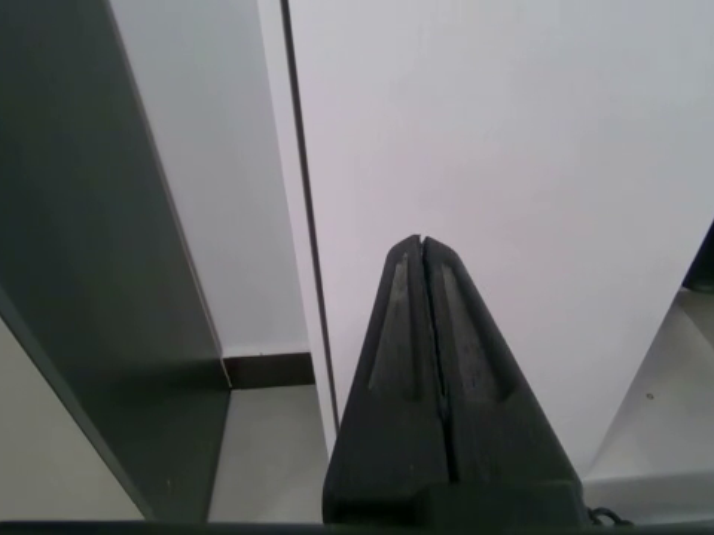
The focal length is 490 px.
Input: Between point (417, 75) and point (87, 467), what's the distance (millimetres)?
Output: 408 mm
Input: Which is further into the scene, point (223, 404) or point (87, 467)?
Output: point (223, 404)
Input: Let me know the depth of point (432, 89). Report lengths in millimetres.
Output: 225 mm
